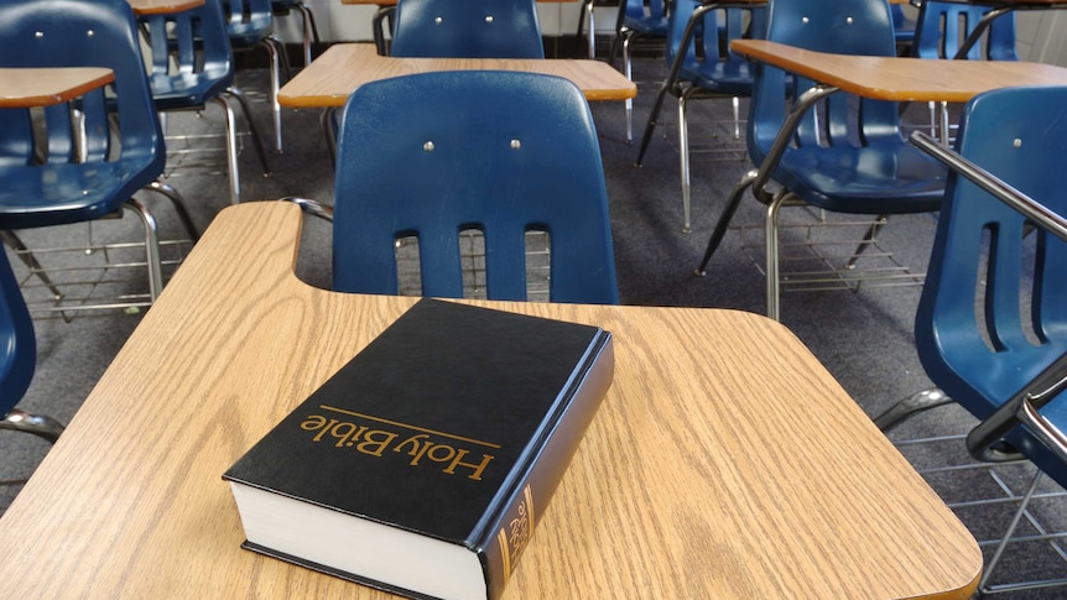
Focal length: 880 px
Ignore everything else; how wide is the desk support bar at 763,170, in cm?
Around 3 cm.
Tell me how far into the scene the desk support bar at 763,170 sits, measured from the camera. Give it in cm.
Around 152 cm.
Could you tell me how long the tan desk top at 374,68 is in the real world, in cm?
Around 57 cm.
Identify whichever of the metal chair leg at 685,158 and the chair armrest support at 786,139 lies farther from the camera.
The metal chair leg.
Across, is the chair armrest support at 786,139 bigger than 4 cm? (yes/no)
No.
teleop here, will the metal chair leg at 685,158 fit between the pads at 1 cm open? (yes/no)
No.
